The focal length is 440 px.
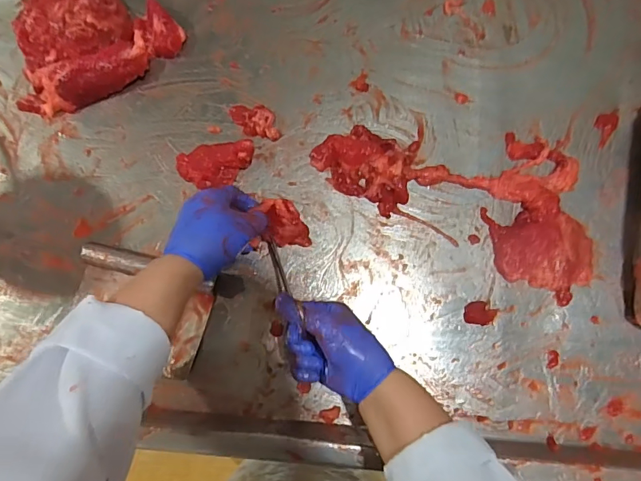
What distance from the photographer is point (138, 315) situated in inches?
13.11

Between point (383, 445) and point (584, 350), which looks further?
point (584, 350)

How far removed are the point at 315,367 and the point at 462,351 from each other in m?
0.181

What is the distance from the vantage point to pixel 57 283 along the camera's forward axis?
19.52 inches

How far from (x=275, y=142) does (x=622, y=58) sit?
0.471m

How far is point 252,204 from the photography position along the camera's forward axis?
492mm

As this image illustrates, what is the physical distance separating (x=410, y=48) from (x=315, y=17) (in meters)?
0.132

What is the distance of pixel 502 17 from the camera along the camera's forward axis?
58.4 cm

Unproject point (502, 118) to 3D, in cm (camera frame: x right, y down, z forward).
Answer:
(23.2, -15.5, 55.4)

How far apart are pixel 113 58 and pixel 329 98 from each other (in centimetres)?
26.3

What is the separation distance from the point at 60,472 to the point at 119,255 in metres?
0.258

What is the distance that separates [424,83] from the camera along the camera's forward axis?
0.564 meters

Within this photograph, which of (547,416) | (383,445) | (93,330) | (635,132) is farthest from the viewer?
(635,132)

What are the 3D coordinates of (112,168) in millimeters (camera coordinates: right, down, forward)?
(-251, -87, 526)

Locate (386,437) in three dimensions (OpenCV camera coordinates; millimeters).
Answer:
(59, 176, 389)

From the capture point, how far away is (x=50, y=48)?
20.65 inches

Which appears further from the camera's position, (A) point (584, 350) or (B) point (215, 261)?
(A) point (584, 350)

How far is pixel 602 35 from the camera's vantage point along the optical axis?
57.9cm

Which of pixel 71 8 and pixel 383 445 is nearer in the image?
pixel 383 445

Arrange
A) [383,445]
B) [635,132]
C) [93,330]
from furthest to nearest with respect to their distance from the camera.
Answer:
[635,132], [383,445], [93,330]

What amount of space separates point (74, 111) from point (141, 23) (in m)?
0.138

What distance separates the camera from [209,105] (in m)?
0.541

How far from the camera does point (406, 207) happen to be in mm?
525
